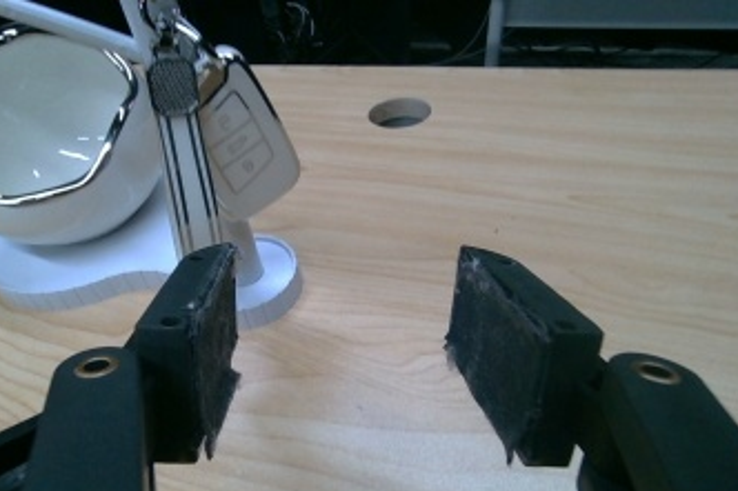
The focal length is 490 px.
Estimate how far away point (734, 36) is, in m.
1.507
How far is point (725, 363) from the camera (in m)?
0.197
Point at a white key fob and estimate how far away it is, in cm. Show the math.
Position in the image: (252, 156)
Edges: (224, 48), (264, 205)
Size in the image = √((264 − 224)² + (205 − 48)²) = 162 px
Physical size ≈ 6.5 cm
Distance = focal length × physical size / size in the image = 490 × 6.5 / 162 = 19.7 cm
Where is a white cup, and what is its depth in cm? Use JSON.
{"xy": [43, 152], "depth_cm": 33.3}
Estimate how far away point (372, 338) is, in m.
0.236
